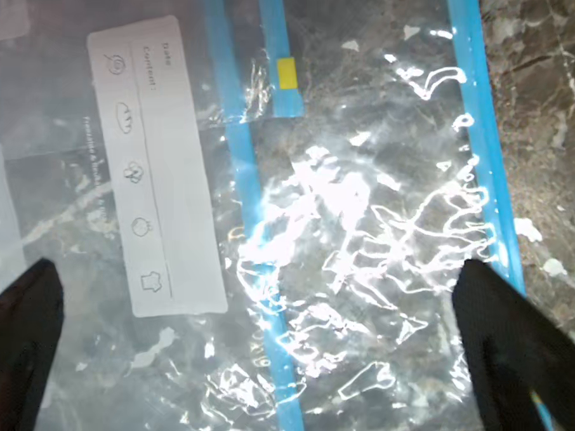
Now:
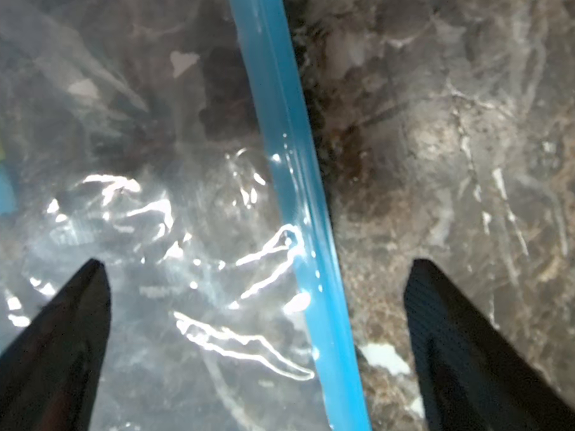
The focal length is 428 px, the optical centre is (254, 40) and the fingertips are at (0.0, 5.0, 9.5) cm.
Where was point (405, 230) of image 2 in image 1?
[538, 137]
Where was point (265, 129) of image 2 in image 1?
[460, 64]
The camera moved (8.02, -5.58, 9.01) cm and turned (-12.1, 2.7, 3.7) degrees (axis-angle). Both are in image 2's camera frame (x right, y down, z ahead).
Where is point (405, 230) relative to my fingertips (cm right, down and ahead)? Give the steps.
Same point in image 1: (538, 137)
Lens distortion: small
Without the rotation = (538, 137) rotated by (12.1, -2.7, -3.7) degrees = (507, 27)
Disparity in y = 27 - 230 = -203 px
Pixels from centre = 27 - 40 = -13 px
Depth = (focal length * move down - pixels from centre * move ahead) / disparity = (428 * (-5.58) - (-13) * 9.01) / (-203) = (-2388.24 - (-117.13)) / (-203) = -2271.11 / (-203) = 11.2 cm
Right of the camera ~ 4.0 cm
Down from the camera ~ 4.7 cm
From the fingertips = (right, down, depth) - fingertips = (4.0, 4.7, 11.2) - (0.0, 5.0, 9.5) = (4.0, -0.3, 1.7) cm
Would closing now pinch that exact spot? no
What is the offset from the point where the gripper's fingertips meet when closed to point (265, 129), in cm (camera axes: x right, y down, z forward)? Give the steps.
Same point in image 1: (460, 64)
Lens distortion: small
Without the rotation = (460, 64) rotated by (12.1, -2.7, -3.7) degrees = (436, -39)
Disparity in x = 436 - 265 = 171 px
Pixels from centre = 436 - 254 = 182 px
Depth = (focal length * move right - pixels from centre * move ahead) / disparity = (428 * 8.02 - 182 * 9.01) / 171 = (3432.56 - 1639.82) / 171 = 1792.74 / 171 = 10.5 cm
Right of the camera = (x - centre x) * depth / focal length = (265 - 254) * 10.5 / 428 = 0.3 cm
Down from the camera = (y - centre y) * depth / focal length = (129 - 40) * 10.5 / 428 = 2.2 cm
From the fingertips = (right, down, depth) - fingertips = (0.3, 2.2, 10.5) - (0.0, 5.0, 9.5) = (0.3, -2.8, 1.0) cm
Would closing now pinch that exact spot? no
